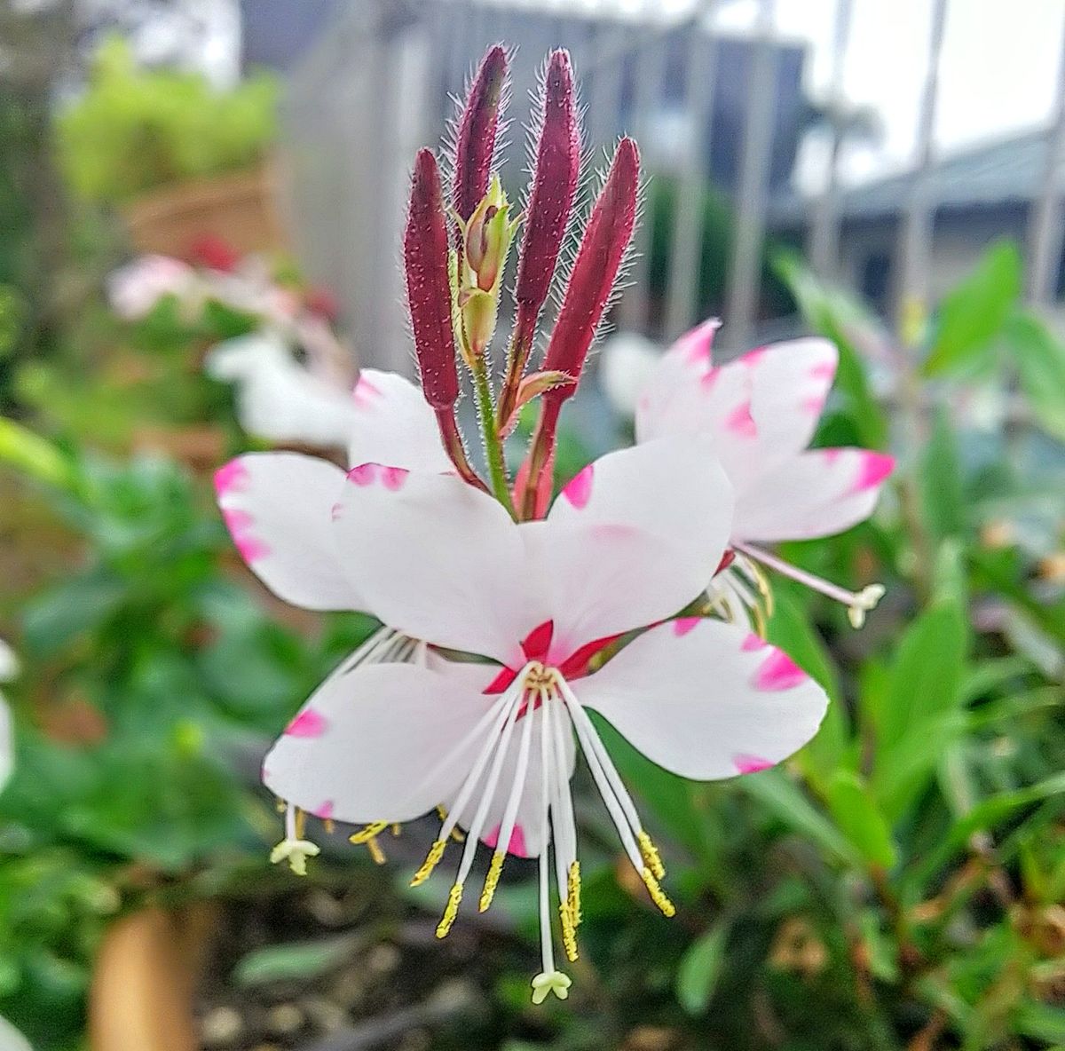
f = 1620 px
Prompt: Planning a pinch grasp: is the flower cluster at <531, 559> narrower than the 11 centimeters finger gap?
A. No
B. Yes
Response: B

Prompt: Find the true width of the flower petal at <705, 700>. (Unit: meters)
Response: 0.014 meters.

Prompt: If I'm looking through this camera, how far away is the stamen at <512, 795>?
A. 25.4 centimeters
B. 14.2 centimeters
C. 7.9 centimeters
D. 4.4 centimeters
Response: B

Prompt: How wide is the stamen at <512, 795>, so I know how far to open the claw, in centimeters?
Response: 0.1 centimeters.

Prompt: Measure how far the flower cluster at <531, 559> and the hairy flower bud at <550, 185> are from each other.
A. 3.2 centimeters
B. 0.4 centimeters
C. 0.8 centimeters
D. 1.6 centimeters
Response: A

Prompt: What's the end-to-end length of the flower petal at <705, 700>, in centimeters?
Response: 2.1 centimeters.

